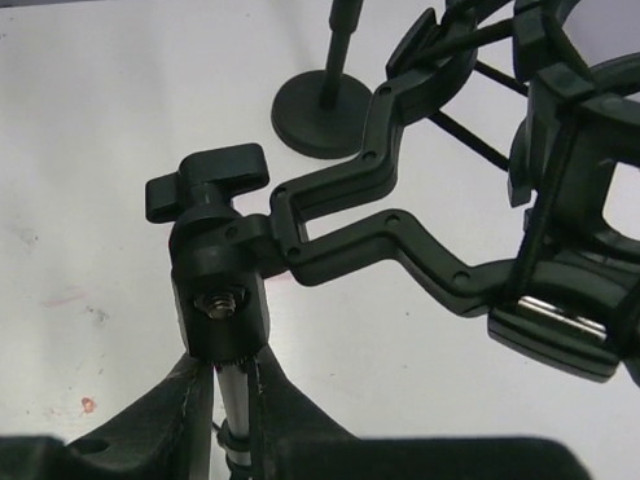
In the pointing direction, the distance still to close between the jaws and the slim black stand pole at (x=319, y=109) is 383 millimetres.
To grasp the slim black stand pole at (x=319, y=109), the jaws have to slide right.
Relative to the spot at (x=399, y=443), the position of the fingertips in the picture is higher.
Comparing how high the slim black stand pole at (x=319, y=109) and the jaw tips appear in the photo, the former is higher.
